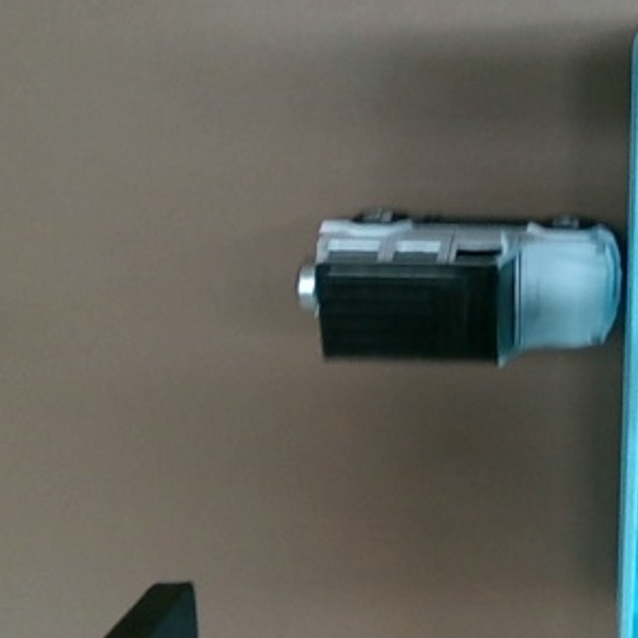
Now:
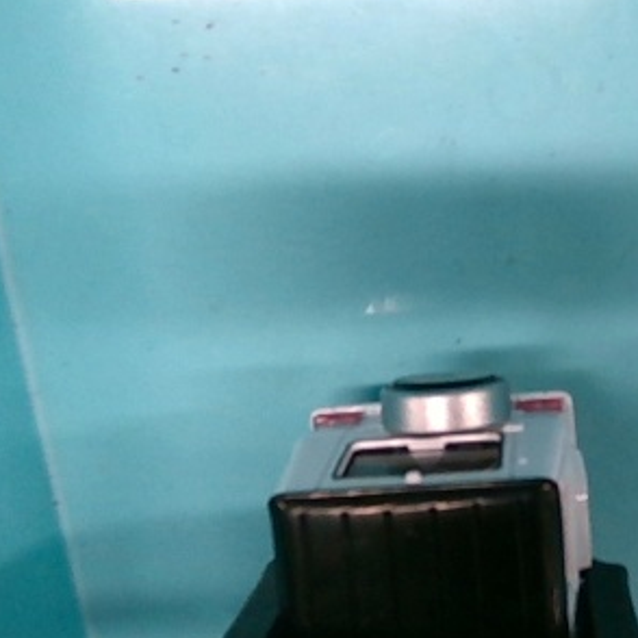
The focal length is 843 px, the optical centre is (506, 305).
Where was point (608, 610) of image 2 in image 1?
on the gripper
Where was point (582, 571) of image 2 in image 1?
on the gripper
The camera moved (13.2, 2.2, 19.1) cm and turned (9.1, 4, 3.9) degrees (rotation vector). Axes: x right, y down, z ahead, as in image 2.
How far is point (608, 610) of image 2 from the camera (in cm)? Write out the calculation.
In image 1: it moves with the camera, so can't triangulate
Depth ≈ 13.7 cm
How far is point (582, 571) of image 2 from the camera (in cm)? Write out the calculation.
In image 1: it moves with the camera, so can't triangulate
Depth ≈ 14.9 cm
